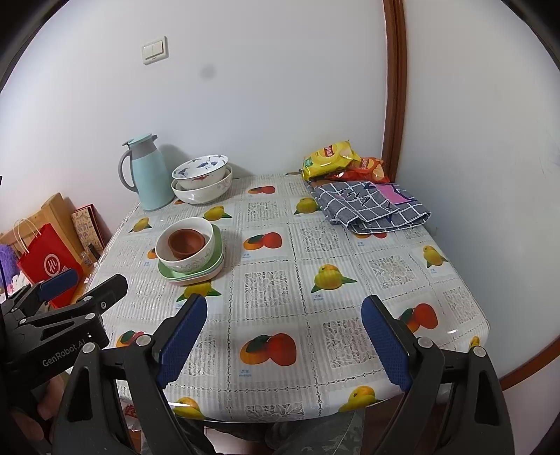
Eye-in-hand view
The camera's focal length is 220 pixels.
Relative to the camera, the surface at column 331, row 350 sits at a depth of 28.1 cm.
Out of the surface at column 322, row 142 and the surface at column 413, row 205, the one further from the camera is the surface at column 322, row 142.
Out of the surface at column 443, row 139 and the surface at column 259, row 112, closest to the camera is the surface at column 443, row 139.
